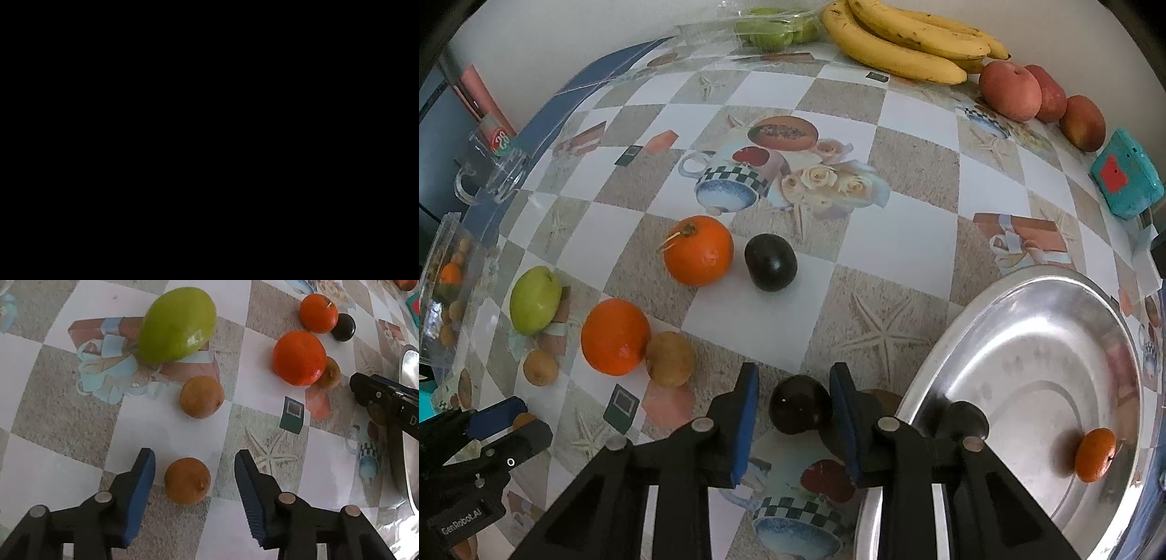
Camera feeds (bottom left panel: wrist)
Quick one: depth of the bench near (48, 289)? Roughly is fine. It's about 14 cm away.
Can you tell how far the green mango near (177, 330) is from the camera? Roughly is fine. The camera is 12 cm from the green mango near (177, 330).
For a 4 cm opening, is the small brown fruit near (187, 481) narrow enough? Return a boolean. True
